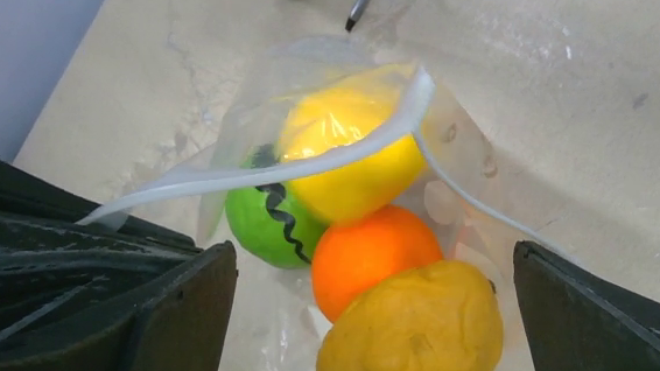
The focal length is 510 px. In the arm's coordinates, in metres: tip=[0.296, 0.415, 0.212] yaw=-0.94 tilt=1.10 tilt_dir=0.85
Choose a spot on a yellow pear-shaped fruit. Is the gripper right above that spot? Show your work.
Yellow pear-shaped fruit: at (411, 349)
Going straight down, the gripper lands at: (443, 269)
Offset right in the picture ≈ -0.009 m
Offset up in the picture ≈ -0.031 m
Picture right, in the arm's axes = (cos(yaw), sin(yaw)) = (cos(-0.94), sin(-0.94)) = (0.590, -0.808)
Picture up, in the arm's axes = (-sin(yaw), cos(yaw)) = (0.808, 0.590)
Move = offset right × picture right + offset up × picture up = -0.009 × (0.590, -0.808) + (-0.031) × (0.808, 0.590) = (-0.030, -0.011) m
New position = tip + move = (0.296, 0.415) + (-0.030, -0.011) = (0.266, 0.404) m
Length of the move = √((-0.030)² + (-0.011)²) = 0.032 m
Lined up (within 0.02 m)? 0.032 ≥ 0.02, so no
